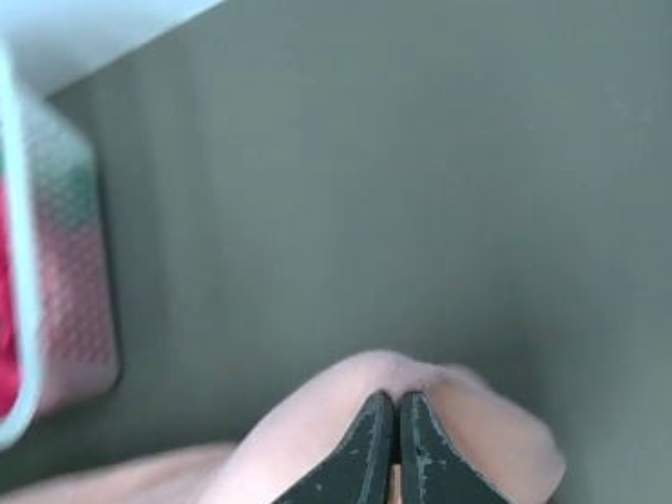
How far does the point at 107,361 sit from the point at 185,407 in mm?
65

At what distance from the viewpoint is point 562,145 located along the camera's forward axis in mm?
387

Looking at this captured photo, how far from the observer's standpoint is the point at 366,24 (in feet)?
1.53

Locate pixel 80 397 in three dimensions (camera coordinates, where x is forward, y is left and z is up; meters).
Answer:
(0.503, 0.175, -0.101)

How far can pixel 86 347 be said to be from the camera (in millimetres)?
482

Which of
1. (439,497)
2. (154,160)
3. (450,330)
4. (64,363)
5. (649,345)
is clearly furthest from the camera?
(154,160)

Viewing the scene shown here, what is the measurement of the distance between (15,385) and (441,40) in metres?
0.33

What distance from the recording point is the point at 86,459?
1.712 feet

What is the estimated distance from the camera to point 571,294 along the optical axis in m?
0.37

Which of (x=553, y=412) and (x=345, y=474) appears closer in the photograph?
(x=345, y=474)

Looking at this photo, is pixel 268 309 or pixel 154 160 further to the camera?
pixel 154 160

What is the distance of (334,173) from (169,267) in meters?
0.14

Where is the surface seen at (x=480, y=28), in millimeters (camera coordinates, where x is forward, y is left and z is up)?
(425, -87, 133)

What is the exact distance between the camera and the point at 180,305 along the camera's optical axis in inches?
19.80

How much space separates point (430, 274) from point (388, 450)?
1.016 feet

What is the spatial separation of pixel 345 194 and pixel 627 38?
187 millimetres

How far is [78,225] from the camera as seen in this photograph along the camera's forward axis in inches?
20.35

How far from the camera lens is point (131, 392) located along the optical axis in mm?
512

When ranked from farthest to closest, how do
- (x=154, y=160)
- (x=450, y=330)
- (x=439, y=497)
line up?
1. (x=154, y=160)
2. (x=450, y=330)
3. (x=439, y=497)

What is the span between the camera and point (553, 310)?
373 mm

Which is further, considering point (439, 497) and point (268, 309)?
point (268, 309)

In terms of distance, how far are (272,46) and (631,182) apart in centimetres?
26.1

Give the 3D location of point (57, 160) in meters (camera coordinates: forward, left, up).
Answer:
(0.515, 0.189, 0.062)
